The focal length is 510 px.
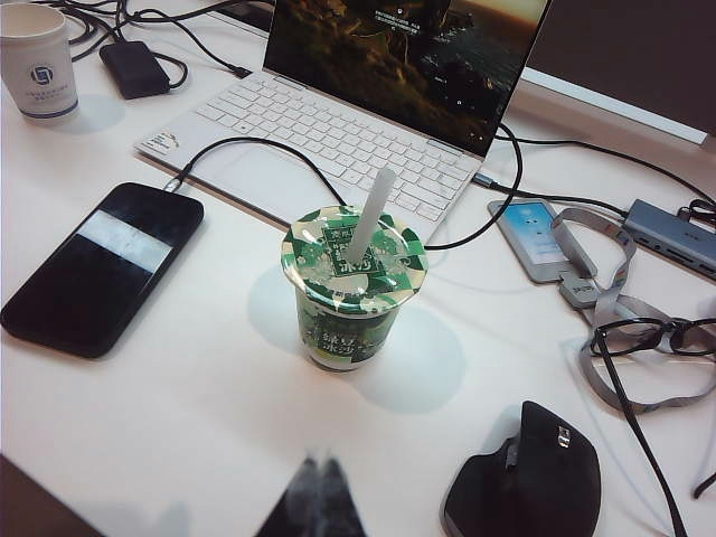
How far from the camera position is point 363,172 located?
512 millimetres

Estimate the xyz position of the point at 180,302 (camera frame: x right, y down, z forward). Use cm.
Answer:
(-14.0, 2.7, 38.7)

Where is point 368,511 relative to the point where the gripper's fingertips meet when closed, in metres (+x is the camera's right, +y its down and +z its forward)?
(0.011, 0.108, 0.207)

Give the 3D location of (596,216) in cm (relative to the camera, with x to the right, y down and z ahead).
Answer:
(22.9, -5.0, 50.4)

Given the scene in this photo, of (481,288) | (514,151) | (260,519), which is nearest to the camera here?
(260,519)

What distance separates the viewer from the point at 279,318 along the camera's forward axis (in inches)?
15.34

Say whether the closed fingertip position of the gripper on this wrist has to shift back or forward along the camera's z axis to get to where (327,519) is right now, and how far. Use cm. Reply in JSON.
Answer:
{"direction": "back", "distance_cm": 1.7}

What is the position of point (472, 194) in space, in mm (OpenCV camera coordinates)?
(111, -75, 524)

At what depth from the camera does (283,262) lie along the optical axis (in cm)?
30.1

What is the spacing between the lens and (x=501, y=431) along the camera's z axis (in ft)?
1.146

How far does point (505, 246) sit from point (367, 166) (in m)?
0.160

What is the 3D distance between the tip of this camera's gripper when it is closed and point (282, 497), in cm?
22.9

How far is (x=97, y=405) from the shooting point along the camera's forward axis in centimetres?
32.5

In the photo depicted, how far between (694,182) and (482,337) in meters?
0.379

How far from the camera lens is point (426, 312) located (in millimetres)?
411

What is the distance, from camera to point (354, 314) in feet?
0.936

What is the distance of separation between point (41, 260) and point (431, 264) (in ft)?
1.028

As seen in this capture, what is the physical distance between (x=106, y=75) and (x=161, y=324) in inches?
14.45

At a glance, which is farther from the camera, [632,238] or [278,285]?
[632,238]

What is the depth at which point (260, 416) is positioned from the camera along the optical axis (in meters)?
0.334

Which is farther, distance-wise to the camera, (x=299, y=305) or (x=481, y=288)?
(x=481, y=288)

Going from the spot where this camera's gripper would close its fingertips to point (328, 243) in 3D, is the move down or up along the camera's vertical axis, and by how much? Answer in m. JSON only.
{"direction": "up", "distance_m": 0.052}

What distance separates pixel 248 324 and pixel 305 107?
300 mm

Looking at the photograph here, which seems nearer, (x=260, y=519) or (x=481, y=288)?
(x=260, y=519)

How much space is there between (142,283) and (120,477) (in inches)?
5.50

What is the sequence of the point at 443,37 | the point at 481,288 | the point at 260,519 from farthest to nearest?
the point at 443,37 → the point at 481,288 → the point at 260,519

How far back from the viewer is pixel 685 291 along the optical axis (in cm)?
46.4
